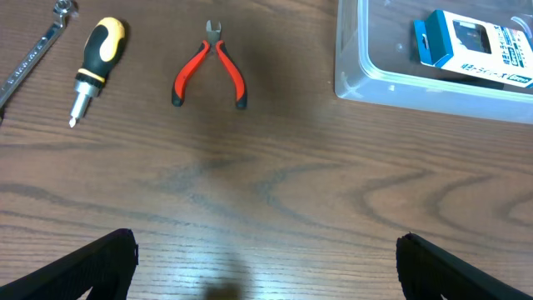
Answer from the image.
1. camera image wise should i go up or down to be aiming at the yellow-handled screwdriver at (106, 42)
up
2. does the pliers fall within 4.9 inches of gripper tips
(yes/no)
no
3. How much does the wrist need to advance for the fingertips to be even with the wrench? In inches, please.
8.0
4. What's the depth of the yellow-handled screwdriver in this frame? In inches, please.
10.7
5. how much do i slide the jaws over and up or down so they're lined up on the wrench
In inches, please.
left: 10.3, up: 0.5
6. Is the yellow-handled screwdriver found on the right side of the jaws from the camera's view? (yes/no)
no
